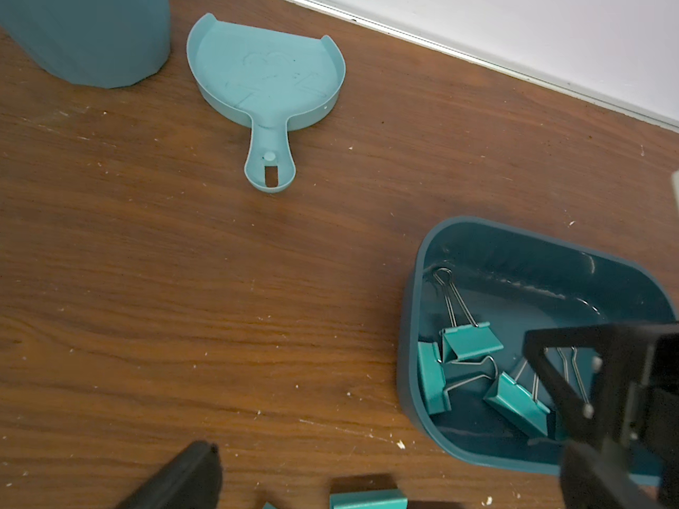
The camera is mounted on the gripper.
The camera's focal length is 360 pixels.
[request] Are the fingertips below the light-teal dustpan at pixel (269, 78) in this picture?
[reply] Yes.
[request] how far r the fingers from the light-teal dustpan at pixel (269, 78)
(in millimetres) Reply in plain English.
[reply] The light-teal dustpan at pixel (269, 78) sits 340 millimetres from the gripper's fingertips.
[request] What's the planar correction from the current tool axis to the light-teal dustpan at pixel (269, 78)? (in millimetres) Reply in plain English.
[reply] To center the light-teal dustpan at pixel (269, 78) on the tool axis, the gripper moves 112 millimetres to the left and 64 millimetres up.
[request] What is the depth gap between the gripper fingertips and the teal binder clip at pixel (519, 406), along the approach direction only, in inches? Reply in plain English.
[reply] Along the gripper's pointing direction, the teal binder clip at pixel (519, 406) lies ahead of the fingertips by 5.7 inches.
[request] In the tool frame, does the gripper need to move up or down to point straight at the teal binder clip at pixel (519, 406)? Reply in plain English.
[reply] In gripper coordinates, pointing straight at the teal binder clip at pixel (519, 406) requires the gripper to move down.
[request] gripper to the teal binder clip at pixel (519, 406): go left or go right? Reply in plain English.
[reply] In the photo, the teal binder clip at pixel (519, 406) is found to the right of the gripper.
